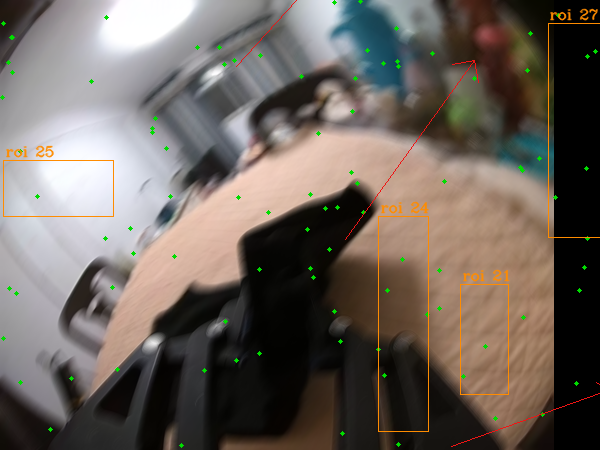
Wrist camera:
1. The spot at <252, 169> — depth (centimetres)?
67.3cm.
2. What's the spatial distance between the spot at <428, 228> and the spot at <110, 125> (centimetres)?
369.2cm.
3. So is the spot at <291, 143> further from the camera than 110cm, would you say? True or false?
False.
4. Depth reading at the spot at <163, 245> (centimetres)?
69.2cm.
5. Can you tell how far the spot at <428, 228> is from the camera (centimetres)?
18.5cm.
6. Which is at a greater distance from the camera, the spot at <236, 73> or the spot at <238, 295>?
The spot at <236, 73>.
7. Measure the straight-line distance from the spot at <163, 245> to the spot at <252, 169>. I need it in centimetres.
41.4cm.
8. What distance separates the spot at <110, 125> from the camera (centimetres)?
218.6cm.
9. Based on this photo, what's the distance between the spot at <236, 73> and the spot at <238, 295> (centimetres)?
440.4cm.
